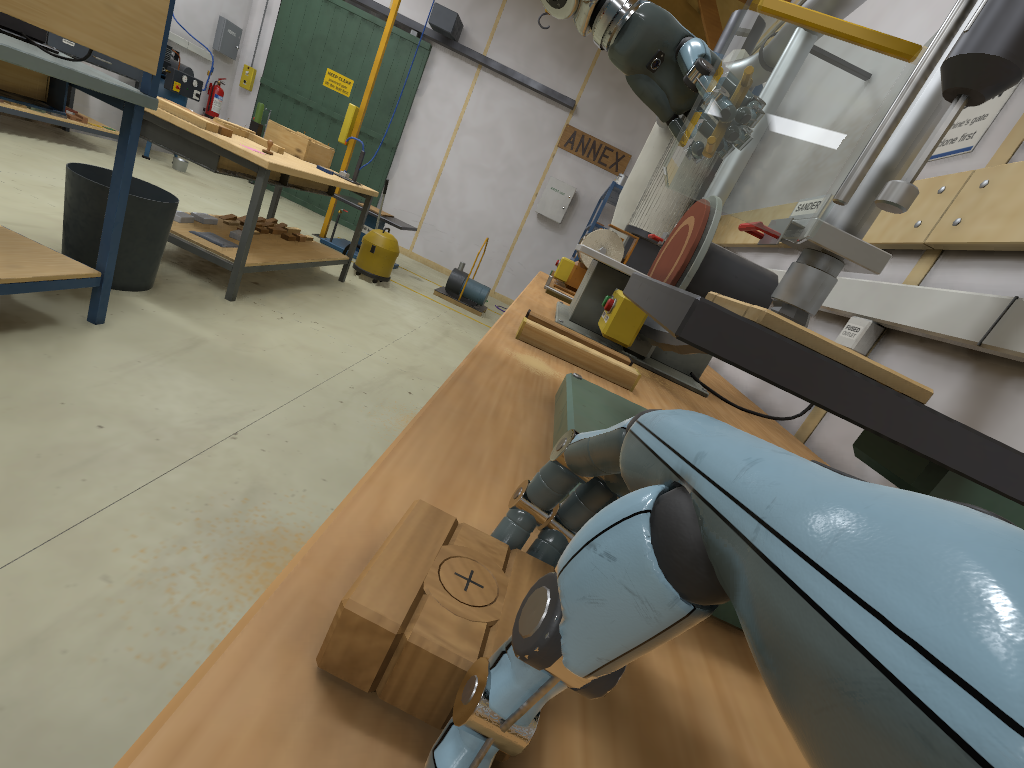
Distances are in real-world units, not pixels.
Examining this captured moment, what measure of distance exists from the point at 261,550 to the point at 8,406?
2.731ft

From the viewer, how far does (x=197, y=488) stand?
1.369 meters

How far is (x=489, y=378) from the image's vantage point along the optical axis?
0.505 metres

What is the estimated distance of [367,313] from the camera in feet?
11.557

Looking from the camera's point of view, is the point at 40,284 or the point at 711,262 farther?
the point at 40,284

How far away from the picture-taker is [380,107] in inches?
237.34

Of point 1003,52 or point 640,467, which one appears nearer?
point 640,467

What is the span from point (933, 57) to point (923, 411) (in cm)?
30.3

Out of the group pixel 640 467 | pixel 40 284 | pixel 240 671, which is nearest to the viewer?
pixel 640 467

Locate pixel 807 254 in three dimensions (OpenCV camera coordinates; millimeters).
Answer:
(434, -190, 706)

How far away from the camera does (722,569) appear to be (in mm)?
85

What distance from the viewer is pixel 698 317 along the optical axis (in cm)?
25.3

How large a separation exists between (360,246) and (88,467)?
137.26 inches

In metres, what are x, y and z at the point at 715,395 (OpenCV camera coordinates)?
(0.458, 0.026, 1.081)

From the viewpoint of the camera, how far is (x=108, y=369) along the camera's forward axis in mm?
1670

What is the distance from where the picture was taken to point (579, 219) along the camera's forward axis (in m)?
6.238

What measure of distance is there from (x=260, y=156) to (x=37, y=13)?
1191 millimetres

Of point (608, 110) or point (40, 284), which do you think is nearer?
point (40, 284)

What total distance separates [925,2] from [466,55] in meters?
5.469

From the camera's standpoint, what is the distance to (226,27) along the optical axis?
5.620 m

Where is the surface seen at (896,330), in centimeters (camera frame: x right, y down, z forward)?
(74.7, -10.4, 93.3)

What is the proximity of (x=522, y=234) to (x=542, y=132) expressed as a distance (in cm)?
124.0

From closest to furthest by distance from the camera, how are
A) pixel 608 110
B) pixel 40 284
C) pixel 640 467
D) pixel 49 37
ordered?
pixel 640 467 < pixel 40 284 < pixel 49 37 < pixel 608 110
